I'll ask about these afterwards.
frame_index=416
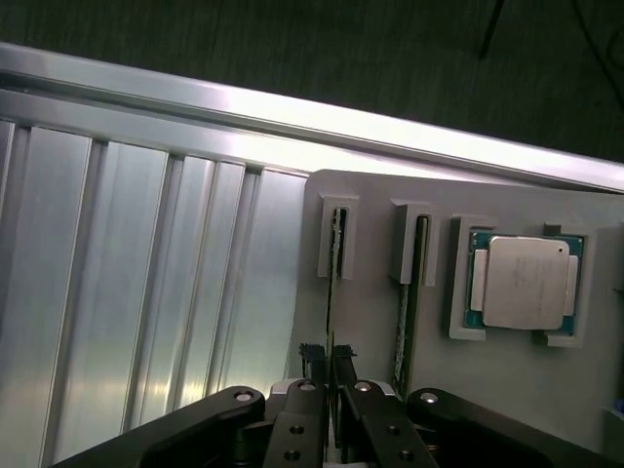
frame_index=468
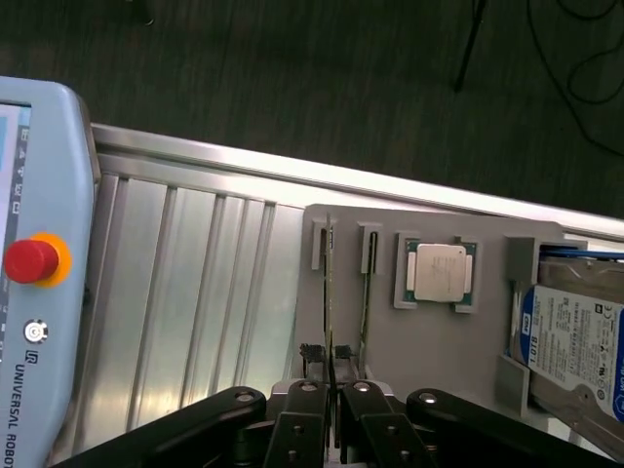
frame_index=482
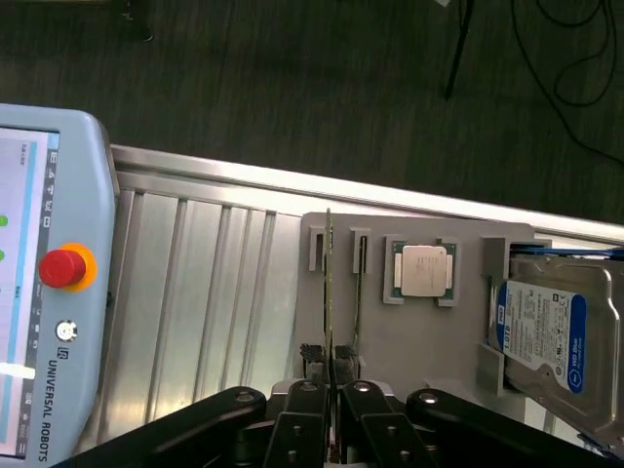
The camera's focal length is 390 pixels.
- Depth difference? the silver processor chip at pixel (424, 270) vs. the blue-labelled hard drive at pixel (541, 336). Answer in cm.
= 6.6
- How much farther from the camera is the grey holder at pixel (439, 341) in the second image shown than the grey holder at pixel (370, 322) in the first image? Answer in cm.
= 11.1
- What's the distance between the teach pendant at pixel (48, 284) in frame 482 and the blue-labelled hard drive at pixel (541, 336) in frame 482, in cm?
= 34.8
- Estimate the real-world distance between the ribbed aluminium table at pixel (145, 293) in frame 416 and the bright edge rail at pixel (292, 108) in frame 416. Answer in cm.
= 12.1
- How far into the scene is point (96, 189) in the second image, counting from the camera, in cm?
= 30.2
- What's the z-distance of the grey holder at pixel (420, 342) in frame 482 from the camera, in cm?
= 33.3
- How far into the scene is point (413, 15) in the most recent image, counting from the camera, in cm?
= 119.3
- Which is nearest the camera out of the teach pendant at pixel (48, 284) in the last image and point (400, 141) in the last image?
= teach pendant at pixel (48, 284) in the last image
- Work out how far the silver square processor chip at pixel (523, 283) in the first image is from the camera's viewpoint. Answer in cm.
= 17.4
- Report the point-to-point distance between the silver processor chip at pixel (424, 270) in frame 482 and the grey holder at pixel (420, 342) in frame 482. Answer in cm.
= 6.5
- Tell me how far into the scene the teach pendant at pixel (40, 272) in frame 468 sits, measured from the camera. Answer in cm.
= 24.3
